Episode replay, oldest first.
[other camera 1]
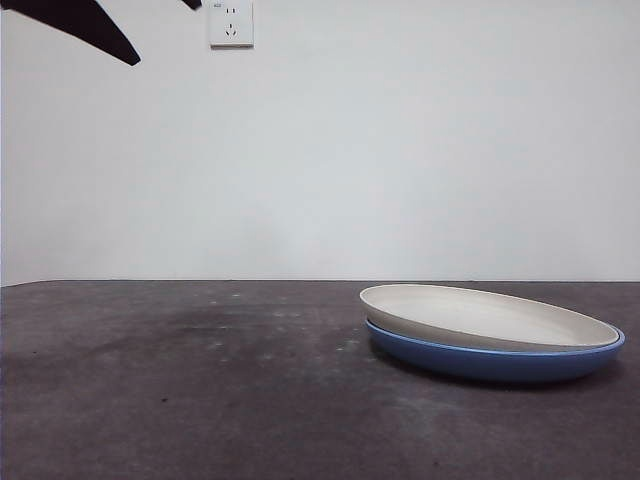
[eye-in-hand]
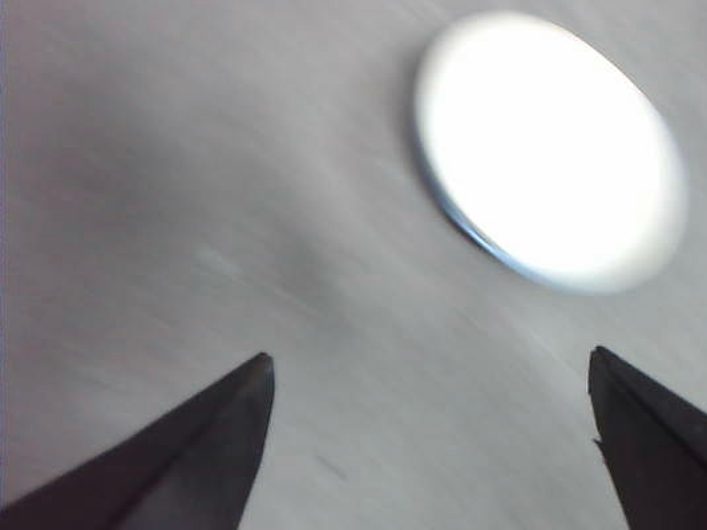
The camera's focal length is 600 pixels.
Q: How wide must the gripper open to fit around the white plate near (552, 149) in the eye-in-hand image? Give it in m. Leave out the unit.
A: 0.243
